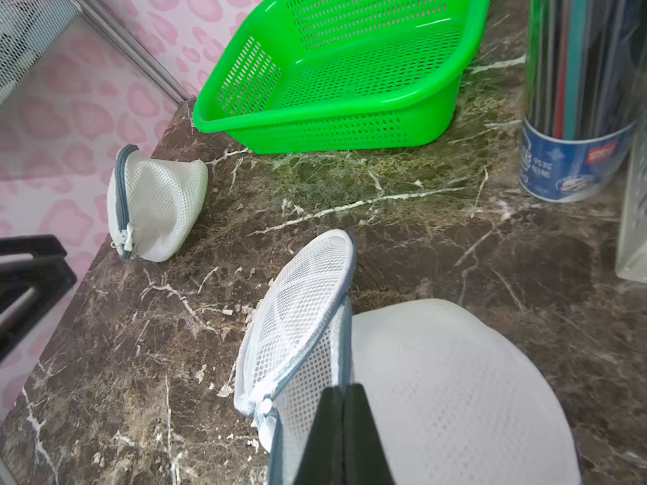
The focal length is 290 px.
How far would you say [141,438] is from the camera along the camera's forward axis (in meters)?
0.347

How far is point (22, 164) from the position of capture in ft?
1.809

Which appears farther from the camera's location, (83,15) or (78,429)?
(83,15)

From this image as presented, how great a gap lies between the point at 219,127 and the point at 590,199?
15.15 inches

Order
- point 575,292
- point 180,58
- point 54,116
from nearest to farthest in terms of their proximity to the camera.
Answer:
point 575,292 < point 54,116 < point 180,58

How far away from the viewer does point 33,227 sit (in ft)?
1.866

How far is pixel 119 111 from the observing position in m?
0.669

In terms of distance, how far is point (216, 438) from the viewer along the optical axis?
298 mm

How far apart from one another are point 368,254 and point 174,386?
27.6 cm

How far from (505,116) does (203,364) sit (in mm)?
420

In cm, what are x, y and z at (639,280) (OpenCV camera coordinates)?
(21.4, 2.4, 18.4)

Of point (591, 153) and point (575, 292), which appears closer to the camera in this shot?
point (591, 153)

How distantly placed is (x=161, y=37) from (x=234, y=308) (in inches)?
23.86

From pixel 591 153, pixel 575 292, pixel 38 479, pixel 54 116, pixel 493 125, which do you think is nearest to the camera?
pixel 591 153

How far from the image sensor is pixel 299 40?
19.28 inches

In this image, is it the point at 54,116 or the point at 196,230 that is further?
the point at 54,116

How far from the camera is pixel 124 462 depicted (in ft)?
1.130

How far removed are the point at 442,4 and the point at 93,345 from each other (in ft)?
2.260

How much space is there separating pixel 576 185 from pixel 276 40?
479mm

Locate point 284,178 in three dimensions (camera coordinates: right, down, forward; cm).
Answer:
(-5.5, -8.5, 41.5)

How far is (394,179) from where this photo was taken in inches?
12.69

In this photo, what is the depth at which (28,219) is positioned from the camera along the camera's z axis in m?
0.563

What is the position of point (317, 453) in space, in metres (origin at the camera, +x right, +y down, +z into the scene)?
(-0.001, 0.047, 0.069)
